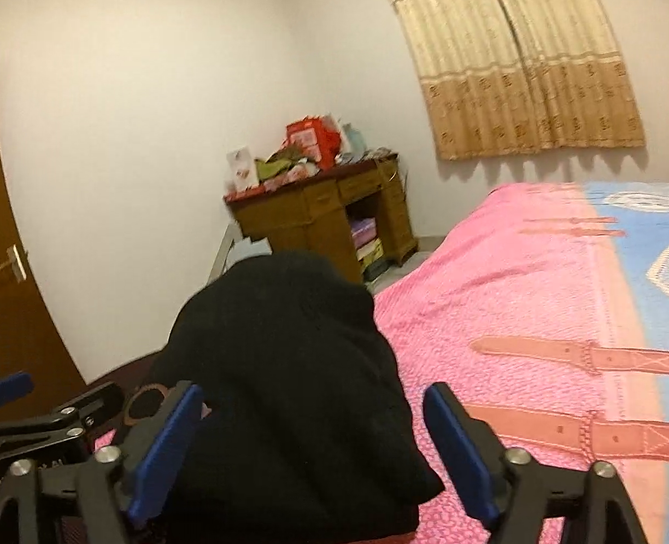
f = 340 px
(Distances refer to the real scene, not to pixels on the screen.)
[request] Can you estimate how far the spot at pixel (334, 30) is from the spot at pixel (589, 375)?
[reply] 259 cm
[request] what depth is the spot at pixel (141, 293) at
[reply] 151 cm
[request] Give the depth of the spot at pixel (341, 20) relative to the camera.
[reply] 194 cm
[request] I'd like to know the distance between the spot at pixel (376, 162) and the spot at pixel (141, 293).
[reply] 153 cm
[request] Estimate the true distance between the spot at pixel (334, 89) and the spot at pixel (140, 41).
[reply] 140 cm
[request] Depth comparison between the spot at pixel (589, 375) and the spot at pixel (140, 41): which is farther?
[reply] the spot at pixel (140, 41)
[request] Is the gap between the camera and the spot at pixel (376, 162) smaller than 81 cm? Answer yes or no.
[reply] no
